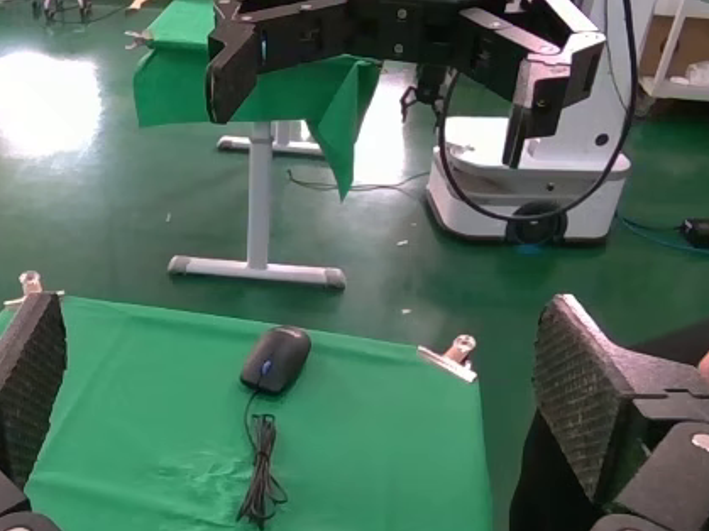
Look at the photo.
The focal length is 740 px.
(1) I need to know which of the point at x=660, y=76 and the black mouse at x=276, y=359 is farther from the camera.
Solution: point at x=660, y=76
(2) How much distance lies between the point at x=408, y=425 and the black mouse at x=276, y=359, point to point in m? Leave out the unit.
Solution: 0.16
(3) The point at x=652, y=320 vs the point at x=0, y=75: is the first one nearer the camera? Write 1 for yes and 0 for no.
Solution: 1
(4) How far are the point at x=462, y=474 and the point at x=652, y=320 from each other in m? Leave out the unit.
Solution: 1.64
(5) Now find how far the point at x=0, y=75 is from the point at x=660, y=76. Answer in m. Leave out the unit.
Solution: 3.04
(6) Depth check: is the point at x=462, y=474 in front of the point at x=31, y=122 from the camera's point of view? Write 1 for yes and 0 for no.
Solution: 1
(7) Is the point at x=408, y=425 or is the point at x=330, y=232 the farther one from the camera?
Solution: point at x=330, y=232
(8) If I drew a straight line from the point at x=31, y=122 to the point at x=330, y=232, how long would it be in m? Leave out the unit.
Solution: 1.44
